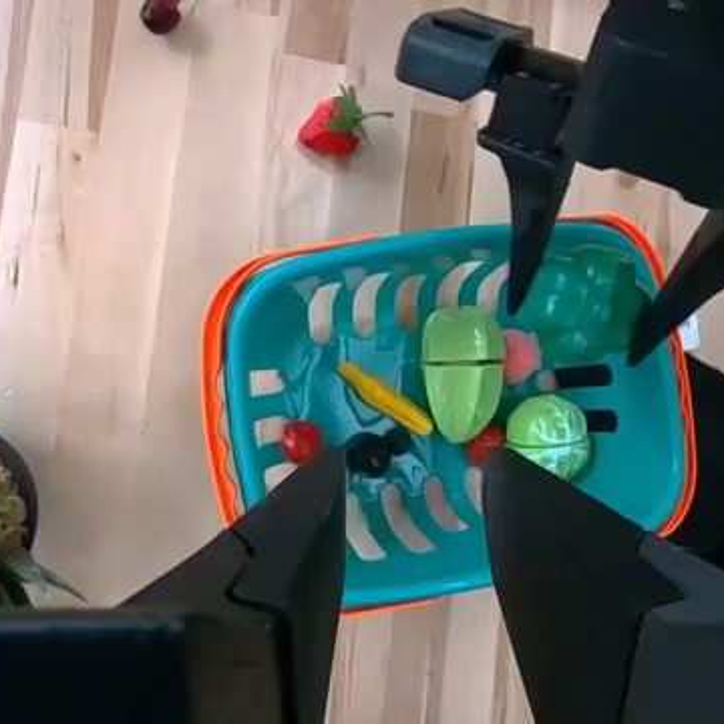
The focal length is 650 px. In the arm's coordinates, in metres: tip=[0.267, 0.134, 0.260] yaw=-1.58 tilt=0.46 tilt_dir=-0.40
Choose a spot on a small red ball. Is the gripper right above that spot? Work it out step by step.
Small red ball: pixel (302, 437)
Where the gripper would land: (298, 437)
Error right in the image ≈ 0.001 m
Error up in the image ≈ 0.001 m
Image right, in the arm's axes = (cos(yaw), sin(yaw)) = (cos(-1.58), sin(-1.58)) = (-0.009, -1.000)
Image up, in the arm's axes = (-sin(yaw), cos(yaw)) = (1.000, -0.009)
Move = error right × image right + error up × image up = 0.001 × (-0.009, -1.000) + 0.001 × (1.000, -0.009) = (0.001, -0.001) m
Target = tip + move = (0.267, 0.134) + (0.001, -0.001) = (0.268, 0.133) m
Length of the move = √(0.001² + (-0.001)²) = 0.001 m
Lined up (within 0.02 m)? 0.001 < 0.02, so yes
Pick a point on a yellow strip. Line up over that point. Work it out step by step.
Yellow strip: pixel (387, 395)
Where the gripper would land: (298, 437)
Error right in the image ≈ 0.050 m
Error up in the image ≈ 0.024 m
Image right, in the arm's axes = (cos(yaw), sin(yaw)) = (cos(-1.58), sin(-1.58)) = (-0.009, -1.000)
Image up, in the arm's axes = (-sin(yaw), cos(yaw)) = (1.000, -0.009)
Move = error right × image right + error up × image up = 0.050 × (-0.009, -1.000) + 0.024 × (1.000, -0.009) = (0.024, -0.050) m
Target = tip + move = (0.267, 0.134) + (0.024, -0.050) = (0.291, 0.084) m
Length of the move = √(0.024² + (-0.050)²) = 0.055 m
Lined up before moving (within 0.02 m)? 0.055 ≥ 0.02, so no
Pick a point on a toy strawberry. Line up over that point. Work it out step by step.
Toy strawberry: pixel (340, 123)
Where the gripper would land: (298, 437)
Error right in the image ≈ 0.020 m
Error up in the image ≈ 0.176 m
Image right, in the arm's axes = (cos(yaw), sin(yaw)) = (cos(-1.58), sin(-1.58)) = (-0.009, -1.000)
Image up, in the arm's axes = (-sin(yaw), cos(yaw)) = (1.000, -0.009)
Move = error right × image right + error up × image up = 0.020 × (-0.009, -1.000) + 0.176 × (1.000, -0.009) = (0.176, -0.022) m
Target = tip + move = (0.267, 0.134) + (0.176, -0.022) = (0.443, 0.112) m
Length of the move = √(0.176² + (-0.022)²) = 0.177 m
Lined up before moving (within 0.02 m)? 0.177 ≥ 0.02, so no
